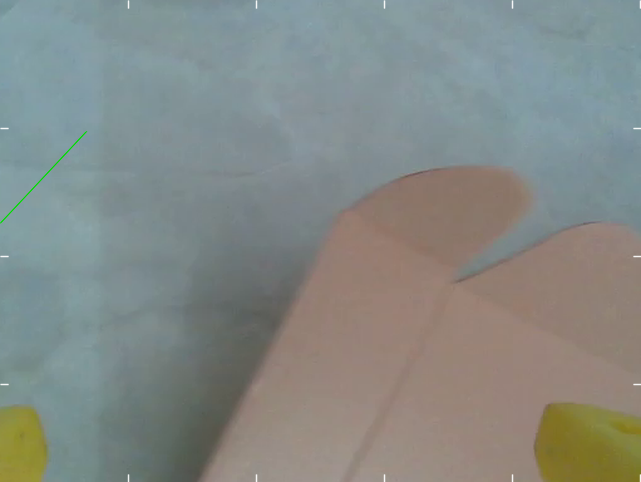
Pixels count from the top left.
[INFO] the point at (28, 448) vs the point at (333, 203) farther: point at (333, 203)
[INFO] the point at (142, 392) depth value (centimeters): 14.5
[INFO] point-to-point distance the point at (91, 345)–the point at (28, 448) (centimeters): 5.7
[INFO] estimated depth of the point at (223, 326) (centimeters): 16.2
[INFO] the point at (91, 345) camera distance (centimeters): 13.9
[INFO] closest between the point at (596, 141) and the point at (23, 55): point at (23, 55)
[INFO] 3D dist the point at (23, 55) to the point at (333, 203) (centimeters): 11.4
